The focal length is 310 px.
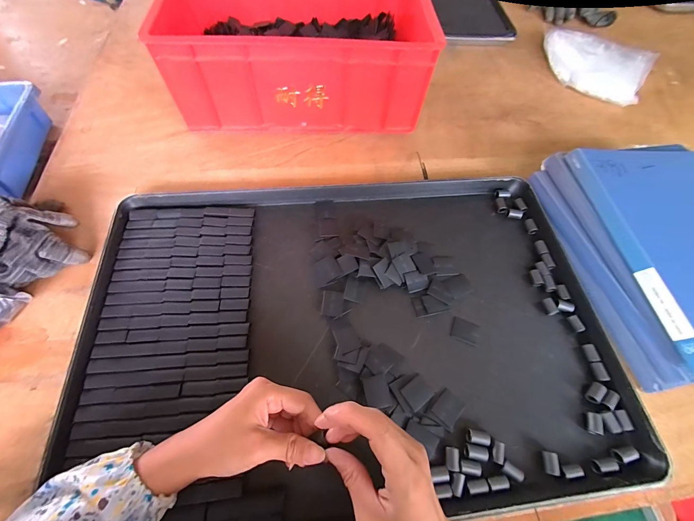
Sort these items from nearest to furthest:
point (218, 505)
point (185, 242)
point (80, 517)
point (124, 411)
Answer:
point (80, 517) < point (218, 505) < point (124, 411) < point (185, 242)

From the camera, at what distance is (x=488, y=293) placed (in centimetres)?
40.2

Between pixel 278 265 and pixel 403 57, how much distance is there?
333 mm

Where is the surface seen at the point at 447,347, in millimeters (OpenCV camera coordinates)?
(120, 103, 363)

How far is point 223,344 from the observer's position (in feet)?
1.107

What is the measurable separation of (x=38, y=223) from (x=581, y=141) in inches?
32.37

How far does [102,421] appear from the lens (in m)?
0.303

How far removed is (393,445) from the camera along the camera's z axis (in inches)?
8.49

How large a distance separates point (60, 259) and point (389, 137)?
495 mm

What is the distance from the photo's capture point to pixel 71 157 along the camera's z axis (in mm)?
471

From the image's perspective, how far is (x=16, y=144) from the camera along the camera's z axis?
0.442m

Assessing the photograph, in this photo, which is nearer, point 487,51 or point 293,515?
point 293,515

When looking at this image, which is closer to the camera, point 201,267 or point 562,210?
point 201,267

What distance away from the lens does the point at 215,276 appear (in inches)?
14.87

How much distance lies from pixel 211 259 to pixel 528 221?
446 millimetres

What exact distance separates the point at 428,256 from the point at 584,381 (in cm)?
22.8

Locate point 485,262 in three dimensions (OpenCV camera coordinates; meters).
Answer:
(0.193, 0.003, 0.426)

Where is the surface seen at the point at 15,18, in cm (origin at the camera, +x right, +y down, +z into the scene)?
(-74.1, -54.1, 68.5)

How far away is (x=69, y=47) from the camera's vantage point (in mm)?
632

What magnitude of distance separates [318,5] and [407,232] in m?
0.507

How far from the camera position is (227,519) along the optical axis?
10.77 inches

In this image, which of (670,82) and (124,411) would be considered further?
(670,82)

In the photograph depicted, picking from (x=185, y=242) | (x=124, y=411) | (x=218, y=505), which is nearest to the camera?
(x=218, y=505)
